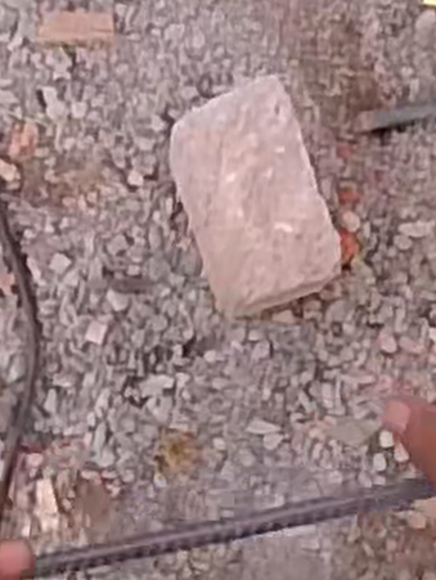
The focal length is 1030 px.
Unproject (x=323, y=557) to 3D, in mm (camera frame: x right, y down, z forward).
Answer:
(59, 148, 570)

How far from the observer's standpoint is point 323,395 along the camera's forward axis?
577 mm

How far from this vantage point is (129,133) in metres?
0.599

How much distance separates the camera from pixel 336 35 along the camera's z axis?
610mm

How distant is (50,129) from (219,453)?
0.696 ft

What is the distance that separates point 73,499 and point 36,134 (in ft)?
0.694

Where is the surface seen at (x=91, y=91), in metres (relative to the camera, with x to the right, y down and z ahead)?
(-0.074, -0.117, 0.604)

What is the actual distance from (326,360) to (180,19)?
219mm

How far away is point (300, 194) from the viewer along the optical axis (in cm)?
50.7

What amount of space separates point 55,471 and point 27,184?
0.165 meters

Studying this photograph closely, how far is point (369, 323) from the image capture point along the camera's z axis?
22.92 inches

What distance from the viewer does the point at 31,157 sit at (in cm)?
60.1

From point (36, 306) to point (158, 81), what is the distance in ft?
0.490

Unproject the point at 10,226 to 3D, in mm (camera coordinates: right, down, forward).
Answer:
(-120, -37, 596)

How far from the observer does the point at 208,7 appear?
610mm

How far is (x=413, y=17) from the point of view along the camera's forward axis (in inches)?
23.99

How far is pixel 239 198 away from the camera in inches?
19.90
